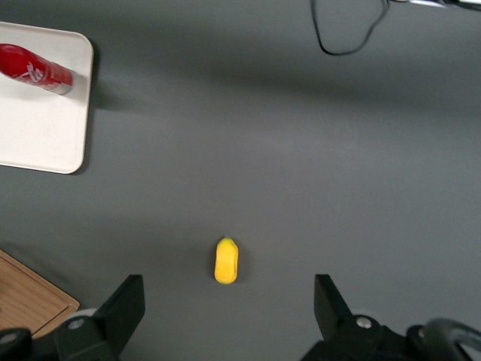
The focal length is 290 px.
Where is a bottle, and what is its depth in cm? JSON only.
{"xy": [22, 65], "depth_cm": 43.5}
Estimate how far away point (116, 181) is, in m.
0.571
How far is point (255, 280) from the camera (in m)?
0.588
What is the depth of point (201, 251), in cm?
58.2
